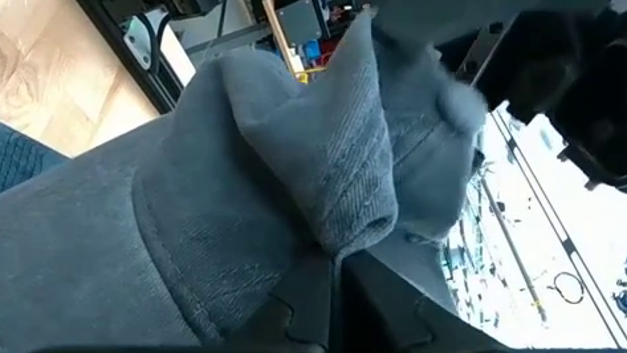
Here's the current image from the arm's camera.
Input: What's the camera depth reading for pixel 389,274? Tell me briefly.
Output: Close to 8.4 cm.
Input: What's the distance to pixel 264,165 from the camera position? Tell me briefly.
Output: Its depth is about 11.8 cm.
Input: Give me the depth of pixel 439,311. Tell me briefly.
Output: Its depth is about 7.0 cm.
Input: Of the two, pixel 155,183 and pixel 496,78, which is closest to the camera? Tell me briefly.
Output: Pixel 155,183 is in front.
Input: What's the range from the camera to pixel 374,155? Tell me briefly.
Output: I'd say 10.9 cm.
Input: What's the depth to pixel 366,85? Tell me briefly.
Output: About 11.3 cm.
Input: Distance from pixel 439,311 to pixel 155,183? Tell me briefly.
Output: 9.0 cm or so.
